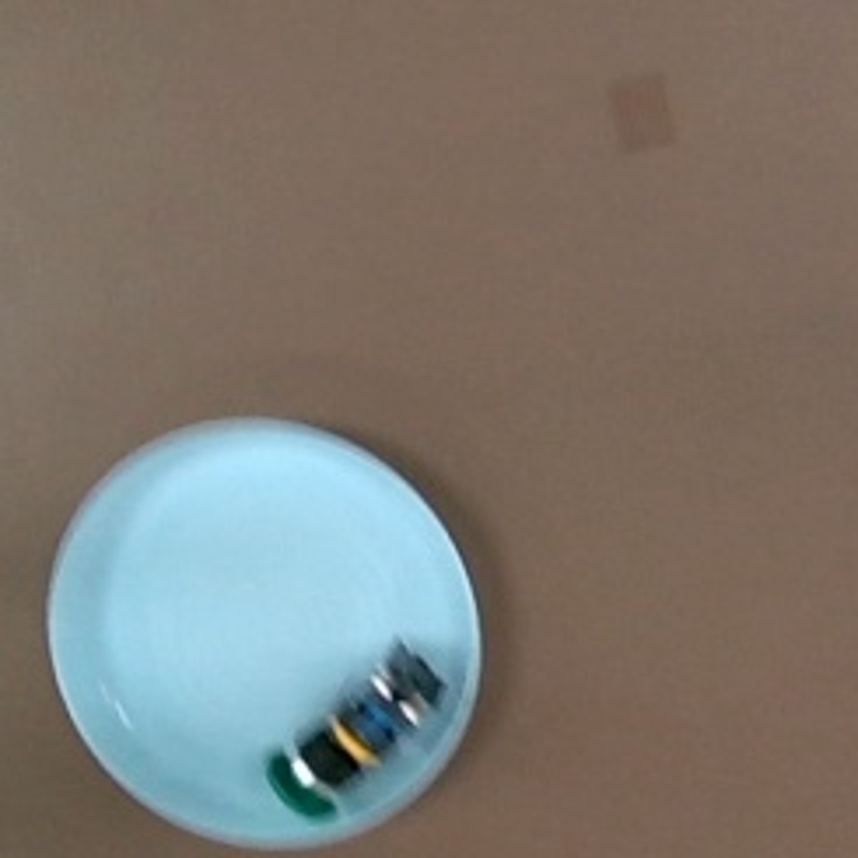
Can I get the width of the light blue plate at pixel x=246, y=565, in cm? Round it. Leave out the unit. 19
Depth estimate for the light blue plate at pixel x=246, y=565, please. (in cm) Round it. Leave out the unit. 59
